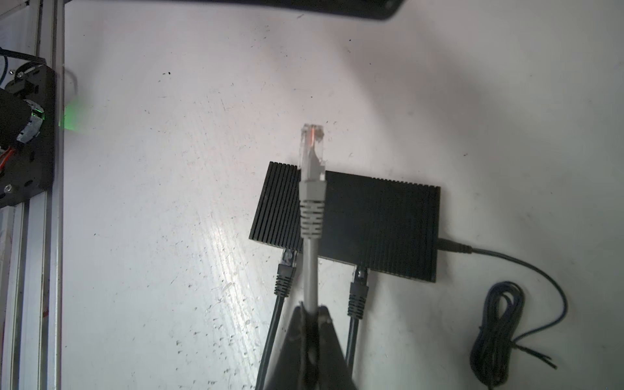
Query: The switch box at (371, 219) on the left side of the tool? (Y/N)
Result: N
Query: Give the along-axis distance from the fingertip plane to the switch box at (371, 219). Reply in plain English.
Result: 77 mm or so.
